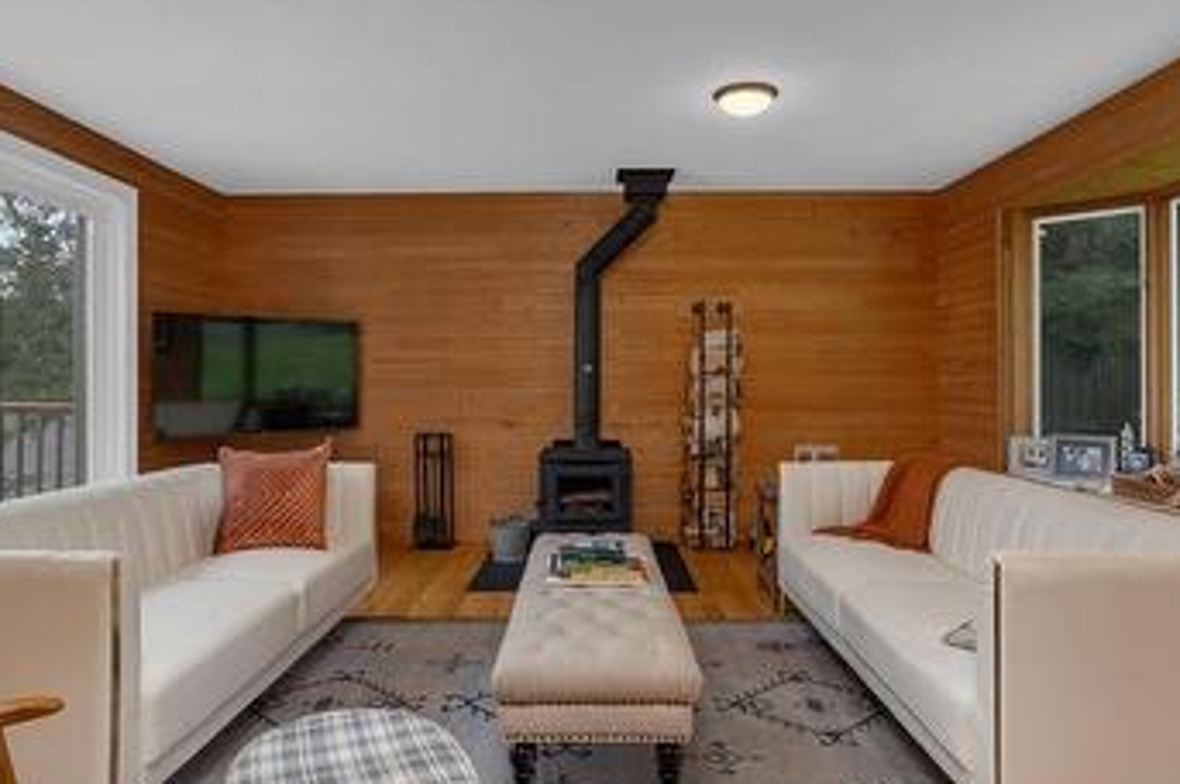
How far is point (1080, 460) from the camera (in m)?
4.043
